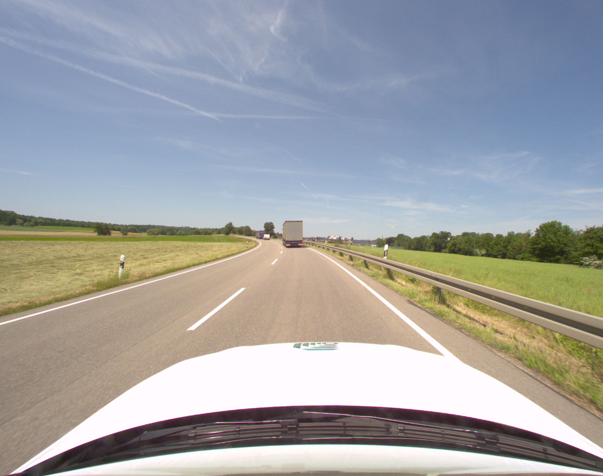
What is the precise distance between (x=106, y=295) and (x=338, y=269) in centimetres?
901

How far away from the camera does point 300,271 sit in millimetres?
12853

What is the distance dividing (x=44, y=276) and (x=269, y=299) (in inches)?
702

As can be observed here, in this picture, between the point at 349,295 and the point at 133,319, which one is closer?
the point at 133,319

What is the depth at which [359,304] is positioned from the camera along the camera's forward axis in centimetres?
629

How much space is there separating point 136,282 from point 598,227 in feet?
269

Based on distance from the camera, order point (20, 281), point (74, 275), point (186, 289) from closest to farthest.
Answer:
point (186, 289), point (20, 281), point (74, 275)

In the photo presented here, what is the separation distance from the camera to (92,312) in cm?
629

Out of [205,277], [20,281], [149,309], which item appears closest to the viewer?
[149,309]

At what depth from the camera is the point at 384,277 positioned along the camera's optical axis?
33.0ft

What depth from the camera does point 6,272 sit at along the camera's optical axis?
18405 millimetres

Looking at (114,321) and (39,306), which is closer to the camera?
(114,321)

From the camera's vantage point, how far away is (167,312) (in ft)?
20.0

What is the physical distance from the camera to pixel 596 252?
55.6m

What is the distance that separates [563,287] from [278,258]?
16752 mm

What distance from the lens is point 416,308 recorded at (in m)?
5.72

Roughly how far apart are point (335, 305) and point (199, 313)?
116 inches

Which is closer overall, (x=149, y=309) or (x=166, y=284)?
(x=149, y=309)

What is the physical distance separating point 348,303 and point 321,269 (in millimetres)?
6801

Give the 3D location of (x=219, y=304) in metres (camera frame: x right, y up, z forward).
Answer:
(-2.01, -1.60, 6.86)

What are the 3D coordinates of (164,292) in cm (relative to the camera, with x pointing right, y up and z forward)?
(-406, -162, 841)

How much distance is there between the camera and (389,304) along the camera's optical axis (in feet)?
20.3

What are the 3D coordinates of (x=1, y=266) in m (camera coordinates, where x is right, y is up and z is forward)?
(-20.74, -1.93, 19.99)
